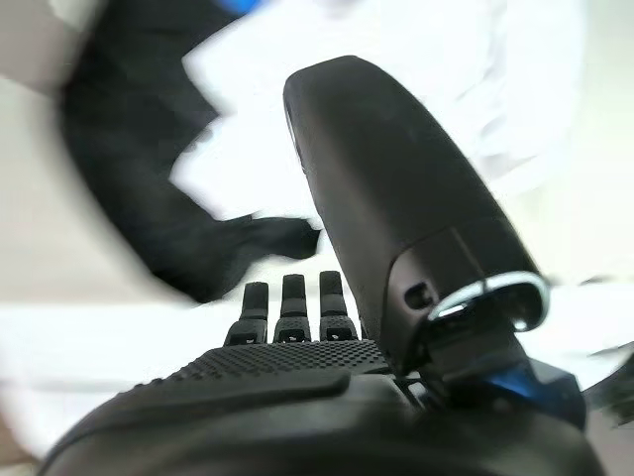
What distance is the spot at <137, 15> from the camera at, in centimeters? about 23.5 cm
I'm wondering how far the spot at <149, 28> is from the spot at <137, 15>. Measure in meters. about 0.011 m
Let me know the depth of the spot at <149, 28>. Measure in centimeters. about 23.9 cm
